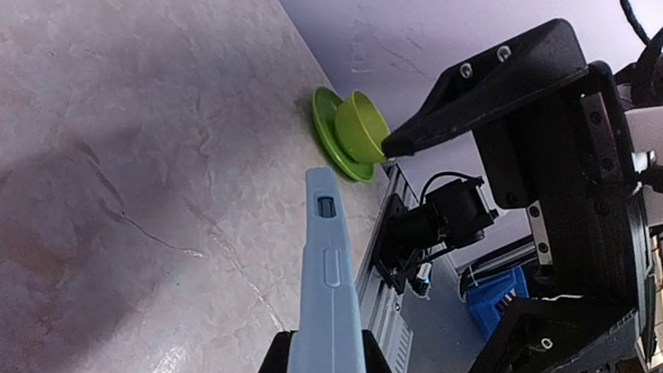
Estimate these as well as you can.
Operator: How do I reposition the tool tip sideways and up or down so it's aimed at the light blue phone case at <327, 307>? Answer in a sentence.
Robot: Aligning the claw with the light blue phone case at <327, 307> in the tool frame takes 0.1 centimeters to the right and 2.5 centimeters up.
